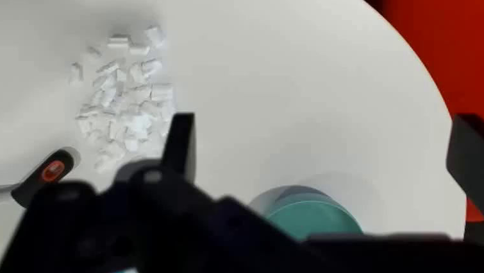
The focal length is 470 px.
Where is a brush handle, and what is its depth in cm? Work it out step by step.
Location: (59, 164)
Endpoints: (17, 202), (70, 154)
Size in pixels = sqrt((70 - 17)**2 + (202 - 154)**2) = 72 px
Physical size ~ 10.7 cm
Depth = focal length * physical size / size in pixels = 470 * 10.7 / 72 = 69.8 cm
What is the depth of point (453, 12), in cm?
103.0
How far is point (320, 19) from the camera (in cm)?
67.0
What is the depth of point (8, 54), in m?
0.69
